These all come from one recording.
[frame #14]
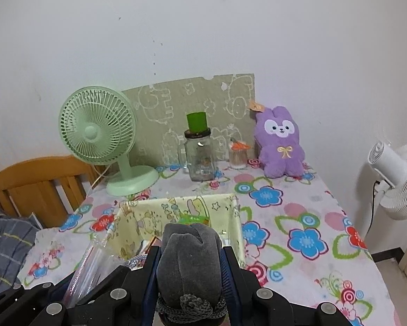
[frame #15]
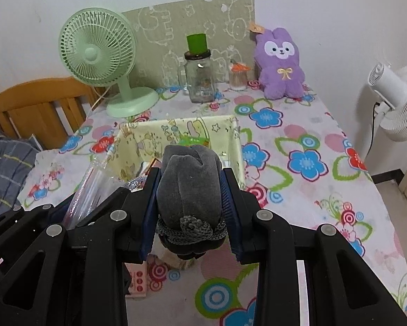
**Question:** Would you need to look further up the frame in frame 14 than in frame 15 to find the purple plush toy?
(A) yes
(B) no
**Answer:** B

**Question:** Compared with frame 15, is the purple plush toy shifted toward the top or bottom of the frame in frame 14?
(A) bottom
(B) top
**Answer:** A

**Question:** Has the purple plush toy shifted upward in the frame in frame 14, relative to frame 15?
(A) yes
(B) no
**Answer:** B

